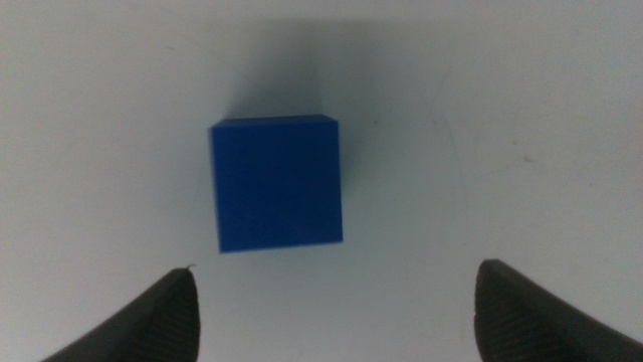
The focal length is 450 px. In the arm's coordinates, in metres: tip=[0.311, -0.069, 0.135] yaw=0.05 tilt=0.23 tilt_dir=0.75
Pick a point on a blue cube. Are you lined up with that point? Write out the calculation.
Blue cube: pixel (276, 183)
Where the gripper would land: (304, 227)
Error right in the picture ~ -0.010 m
Error up in the picture ~ 0.018 m
Picture right, in the arm's axes = (cos(yaw), sin(yaw)) = (cos(0.05), sin(0.05)) = (0.999, 0.050)
Picture up, in the arm's axes = (-sin(yaw), cos(yaw)) = (-0.050, 0.999)
Move = error right * picture right + error up * picture up = -0.010 * (0.999, 0.050) + 0.018 * (-0.050, 0.999) = (-0.011, 0.017) m
Target = tip + move = (0.311, -0.069) + (-0.011, 0.017) = (0.300, -0.052) m
Distance to move = sqrt((-0.011)**2 + 0.017**2) = 0.02025 m
Lined up (within 0.02 m)? 0.02025 >= 0.02, so no
